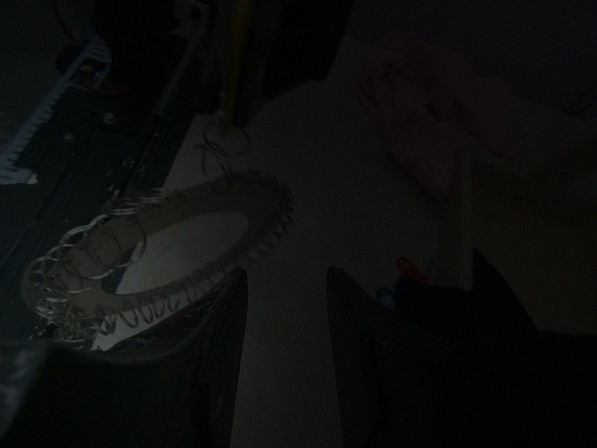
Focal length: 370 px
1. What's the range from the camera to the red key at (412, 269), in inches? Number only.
17.9
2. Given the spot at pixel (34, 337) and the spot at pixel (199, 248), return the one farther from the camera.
spot at pixel (199, 248)
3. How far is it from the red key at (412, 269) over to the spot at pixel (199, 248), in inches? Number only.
10.1
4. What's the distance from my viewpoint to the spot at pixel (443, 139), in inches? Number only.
20.9
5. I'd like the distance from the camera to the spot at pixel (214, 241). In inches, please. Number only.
16.2
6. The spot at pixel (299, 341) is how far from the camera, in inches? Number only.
15.1
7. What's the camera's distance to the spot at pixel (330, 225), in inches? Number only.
18.1
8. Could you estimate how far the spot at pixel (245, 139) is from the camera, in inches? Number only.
19.2
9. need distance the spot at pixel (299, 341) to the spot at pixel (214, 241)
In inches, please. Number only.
5.6
